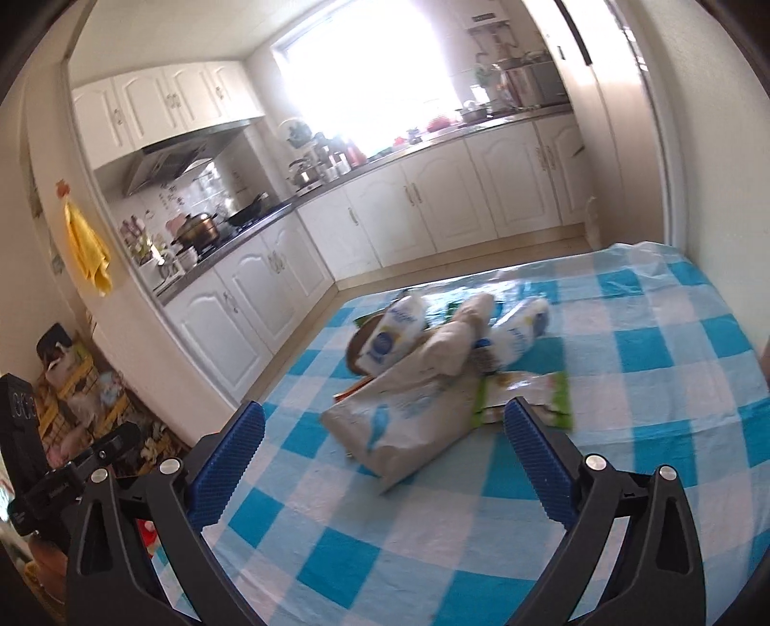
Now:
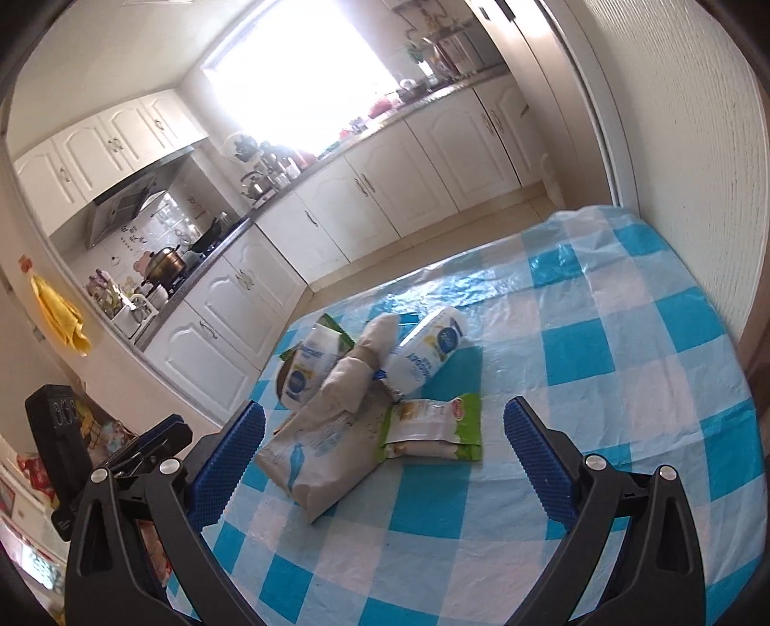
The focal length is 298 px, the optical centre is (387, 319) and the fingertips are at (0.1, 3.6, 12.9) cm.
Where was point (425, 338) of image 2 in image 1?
[523, 318]
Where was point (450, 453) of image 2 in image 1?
[547, 420]
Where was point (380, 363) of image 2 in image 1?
[481, 333]
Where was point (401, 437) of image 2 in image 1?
[501, 402]
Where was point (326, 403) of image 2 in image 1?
[423, 364]
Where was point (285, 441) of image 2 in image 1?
[365, 401]
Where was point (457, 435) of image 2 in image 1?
[554, 404]
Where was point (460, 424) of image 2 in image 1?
[556, 395]
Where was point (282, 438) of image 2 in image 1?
[362, 397]
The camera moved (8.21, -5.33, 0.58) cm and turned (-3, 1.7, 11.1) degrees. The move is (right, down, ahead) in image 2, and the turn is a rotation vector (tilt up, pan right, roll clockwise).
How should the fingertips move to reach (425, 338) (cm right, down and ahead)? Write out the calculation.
In image 1: (523, 318)
Lens distortion: too large to triangulate
Depth by eye ≈ 24.8 cm
Right of the camera = (x − centre x) × depth / focal length = (425 − 387) × 24.8 / 298 = 3.2 cm
Down from the camera = (y − centre y) × depth / focal length = (338 − 319) × 24.8 / 298 = 1.6 cm
Offset = (right, down, depth) − fingertips = (3.2, 1.6, 24.8) − (0.1, 3.6, 12.9) = (3.1, -2.0, 11.9) cm
Between the fingers? no
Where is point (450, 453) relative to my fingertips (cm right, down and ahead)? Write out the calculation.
In image 1: (547, 420)
Lens distortion: too large to triangulate
Depth by eye ≈ 19.2 cm
Right of the camera ≈ 4.4 cm
Down from the camera ≈ 9.5 cm
Offset = (right, down, depth) − fingertips = (4.4, 9.5, 19.2) − (0.1, 3.6, 12.9) = (4.3, 5.9, 6.3) cm
Between the fingers? no
